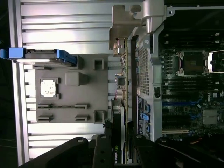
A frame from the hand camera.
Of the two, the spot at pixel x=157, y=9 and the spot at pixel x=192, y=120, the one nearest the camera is the spot at pixel x=157, y=9.
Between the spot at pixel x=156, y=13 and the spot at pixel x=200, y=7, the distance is 0.081m.
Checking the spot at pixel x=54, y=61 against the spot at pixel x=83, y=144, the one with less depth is the spot at pixel x=83, y=144.
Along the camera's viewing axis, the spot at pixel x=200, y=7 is 0.247m out.
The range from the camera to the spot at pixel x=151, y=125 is 0.265m.
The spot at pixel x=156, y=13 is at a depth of 0.247m.
